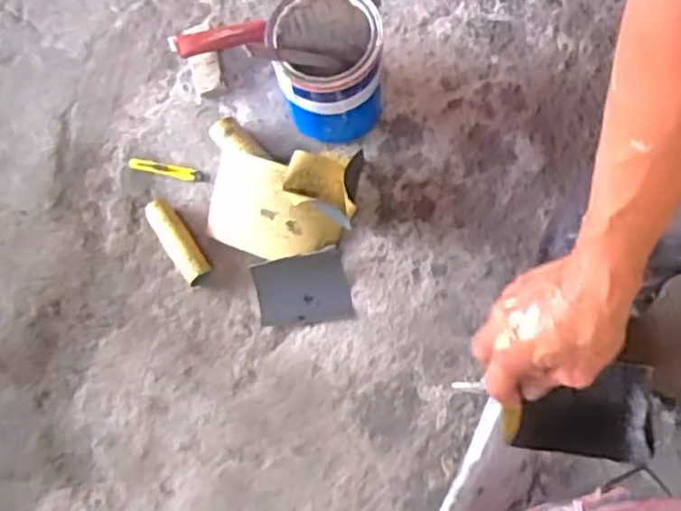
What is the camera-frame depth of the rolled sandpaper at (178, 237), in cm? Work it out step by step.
Edges: (152, 201), (199, 278)
Actual span across the view ≈ 15.1 cm
Apparent span = √((199 − 152)² + (278 − 201)²) = 90 px
Focal length ≈ 720 px
Depth = focal length × actual span / apparent span = 720 × 15.1 / 90 = 120.8 cm
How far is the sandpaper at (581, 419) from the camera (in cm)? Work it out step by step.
Edges: (508, 443), (653, 443)
Actual span across the view ≈ 11.0 cm
Apparent span = 653 − 508 = 145 px
Depth = focal length × actual span / apparent span = 720 × 11.0 / 145 = 54.6 cm
